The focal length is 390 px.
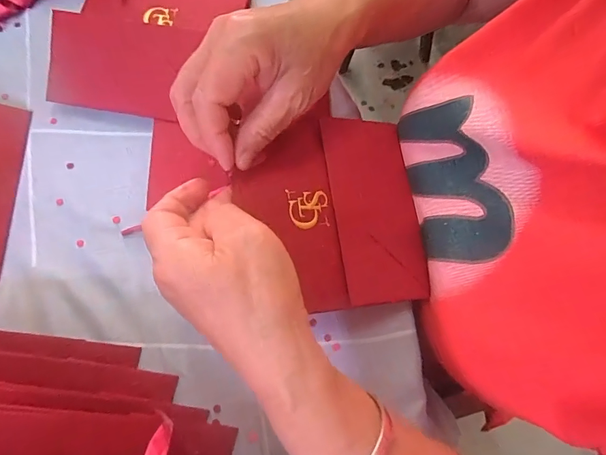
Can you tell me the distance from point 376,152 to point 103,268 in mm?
219

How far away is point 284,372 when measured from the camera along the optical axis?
0.566ft

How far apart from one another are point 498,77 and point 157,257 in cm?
22.0

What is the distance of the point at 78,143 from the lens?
316mm

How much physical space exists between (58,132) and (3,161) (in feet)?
0.147

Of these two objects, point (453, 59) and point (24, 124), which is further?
point (24, 124)

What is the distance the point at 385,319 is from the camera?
0.280 metres

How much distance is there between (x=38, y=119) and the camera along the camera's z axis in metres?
0.321

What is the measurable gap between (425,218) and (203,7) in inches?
10.17

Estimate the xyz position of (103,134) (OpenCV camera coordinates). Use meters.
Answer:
(-0.160, -0.075, 0.317)

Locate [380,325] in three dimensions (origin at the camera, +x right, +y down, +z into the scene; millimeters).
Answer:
(55, 70, 280)

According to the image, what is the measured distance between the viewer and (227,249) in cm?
18.2

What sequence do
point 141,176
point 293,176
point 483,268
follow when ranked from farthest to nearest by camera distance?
1. point 141,176
2. point 293,176
3. point 483,268

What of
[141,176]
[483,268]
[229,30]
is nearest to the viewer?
[229,30]

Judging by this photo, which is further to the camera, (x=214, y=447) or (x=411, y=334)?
(x=411, y=334)

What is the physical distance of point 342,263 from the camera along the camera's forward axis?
269mm

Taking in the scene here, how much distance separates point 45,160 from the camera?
311 millimetres

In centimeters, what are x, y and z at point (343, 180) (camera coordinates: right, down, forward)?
(2.9, -3.3, 28.3)

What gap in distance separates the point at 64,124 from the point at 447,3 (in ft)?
1.097

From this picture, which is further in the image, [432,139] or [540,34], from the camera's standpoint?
[432,139]

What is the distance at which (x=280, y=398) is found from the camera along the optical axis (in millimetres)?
174

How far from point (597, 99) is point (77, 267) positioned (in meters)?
0.332

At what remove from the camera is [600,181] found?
17.5 cm
